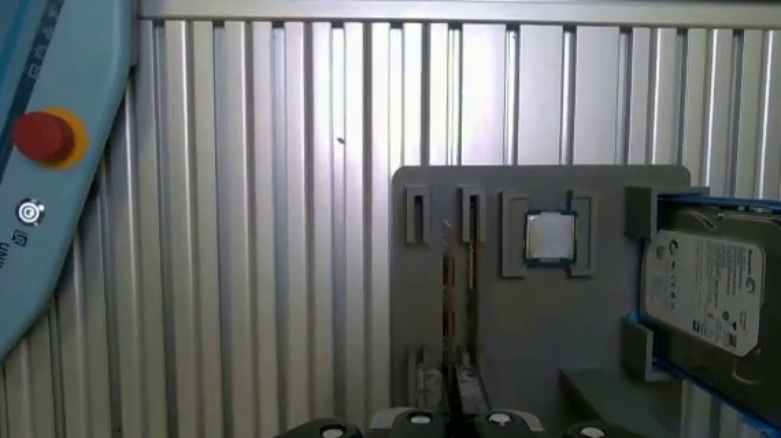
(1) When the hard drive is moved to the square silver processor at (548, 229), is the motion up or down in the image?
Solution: up
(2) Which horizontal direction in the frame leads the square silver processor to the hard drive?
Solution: right
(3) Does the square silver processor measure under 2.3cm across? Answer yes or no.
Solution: no
